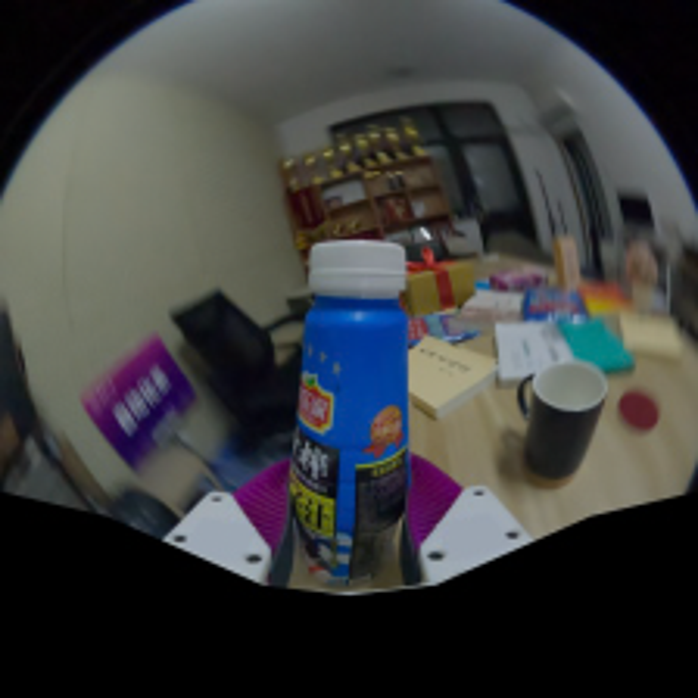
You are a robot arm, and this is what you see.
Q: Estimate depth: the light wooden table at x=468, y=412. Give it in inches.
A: 14
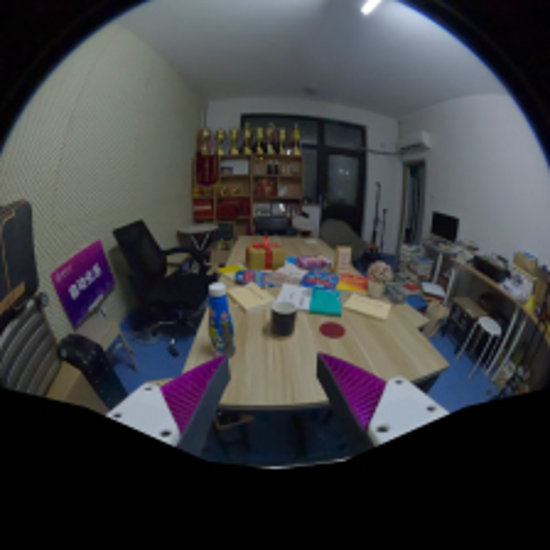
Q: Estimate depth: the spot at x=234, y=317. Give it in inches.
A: 31
